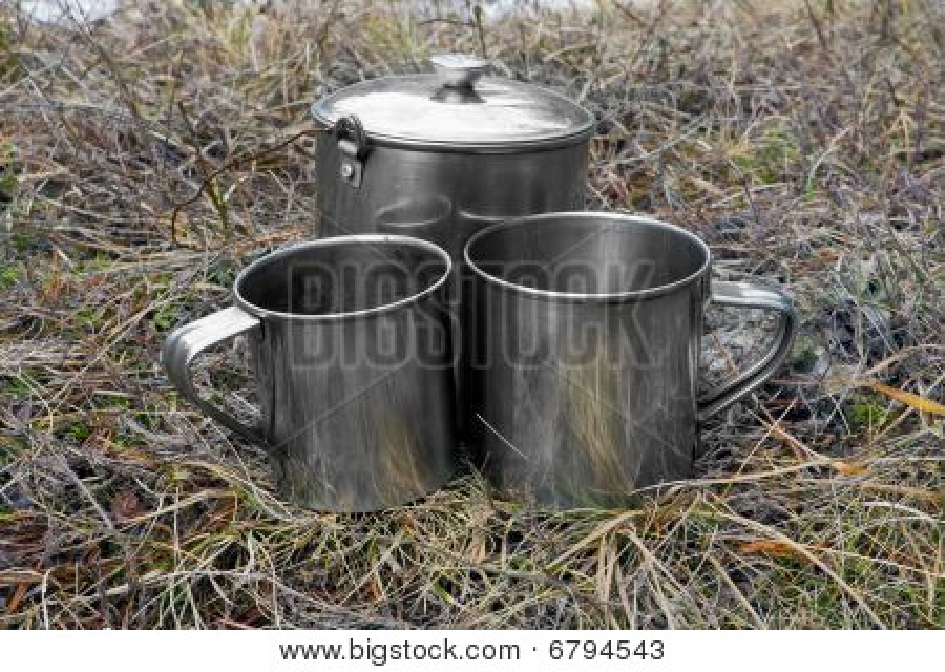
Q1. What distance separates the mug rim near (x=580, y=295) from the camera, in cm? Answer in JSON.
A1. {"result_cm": 55.1}

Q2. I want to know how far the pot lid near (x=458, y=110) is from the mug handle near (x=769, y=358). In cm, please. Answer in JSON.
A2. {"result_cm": 15.0}

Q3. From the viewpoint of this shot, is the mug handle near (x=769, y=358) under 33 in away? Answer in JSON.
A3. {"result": true}

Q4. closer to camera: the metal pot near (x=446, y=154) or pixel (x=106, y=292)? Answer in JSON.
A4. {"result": "metal pot near (x=446, y=154)"}

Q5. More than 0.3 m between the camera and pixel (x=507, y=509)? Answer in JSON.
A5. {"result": true}

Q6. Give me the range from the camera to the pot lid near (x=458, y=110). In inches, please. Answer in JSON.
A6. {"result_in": 24.3}

